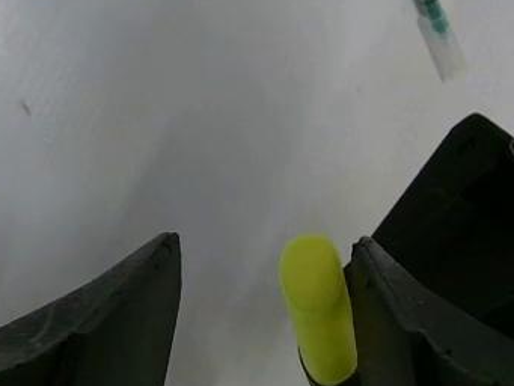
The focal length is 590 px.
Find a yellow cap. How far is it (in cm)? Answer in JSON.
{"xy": [311, 270], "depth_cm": 14.4}
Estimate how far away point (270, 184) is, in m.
0.284
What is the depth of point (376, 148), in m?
0.327
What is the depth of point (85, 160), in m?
0.227
